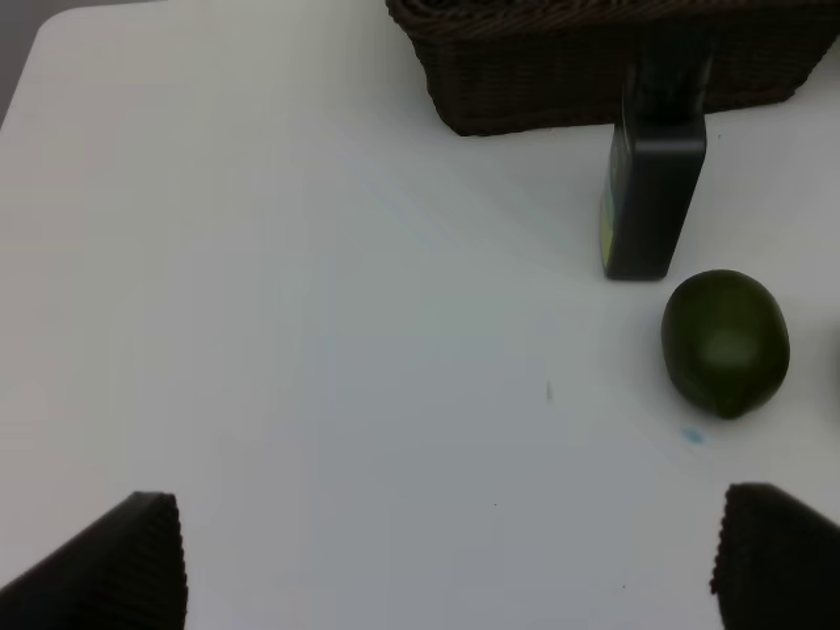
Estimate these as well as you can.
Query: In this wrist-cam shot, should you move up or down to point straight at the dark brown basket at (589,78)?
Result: Camera frame says up.
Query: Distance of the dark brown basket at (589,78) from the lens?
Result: Roughly 47.6 centimeters from the viewpoint.
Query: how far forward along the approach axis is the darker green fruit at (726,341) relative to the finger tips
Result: The darker green fruit at (726,341): 23.2 centimeters.
